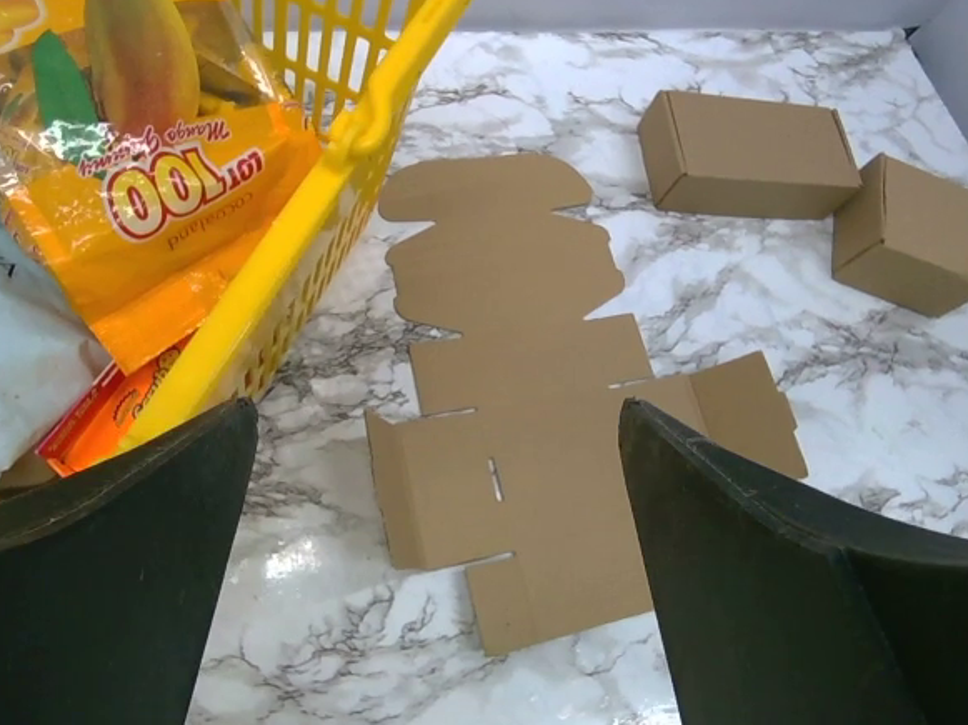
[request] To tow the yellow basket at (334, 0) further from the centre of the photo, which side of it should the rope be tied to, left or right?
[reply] Left.
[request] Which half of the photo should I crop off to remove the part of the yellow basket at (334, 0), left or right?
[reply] Left.
